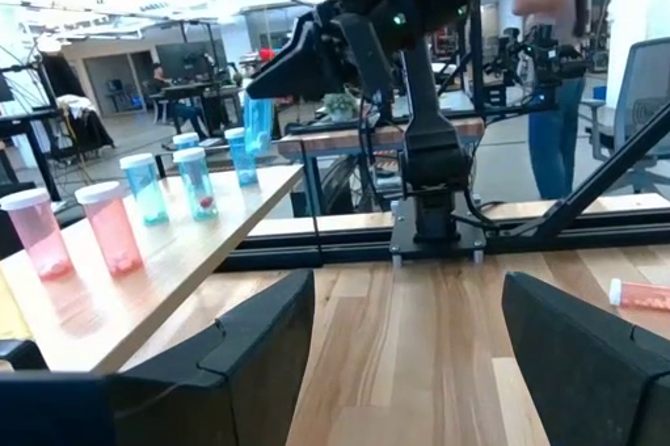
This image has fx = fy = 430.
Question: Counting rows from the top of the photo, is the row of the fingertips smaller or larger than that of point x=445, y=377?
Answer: Smaller.

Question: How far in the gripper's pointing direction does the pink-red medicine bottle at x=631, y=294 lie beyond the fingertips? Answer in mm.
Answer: Roughly 284mm.

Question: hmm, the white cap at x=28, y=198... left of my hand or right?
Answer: Left.

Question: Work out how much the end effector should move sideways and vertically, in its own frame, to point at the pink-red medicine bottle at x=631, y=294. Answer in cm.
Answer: Right by 24.8cm, down by 16.7cm.

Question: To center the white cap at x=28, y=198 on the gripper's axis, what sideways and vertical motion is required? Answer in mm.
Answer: Left by 249mm, down by 30mm.

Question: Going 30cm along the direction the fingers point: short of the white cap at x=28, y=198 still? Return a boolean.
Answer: False

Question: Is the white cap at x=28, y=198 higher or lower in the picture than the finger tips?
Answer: Higher.

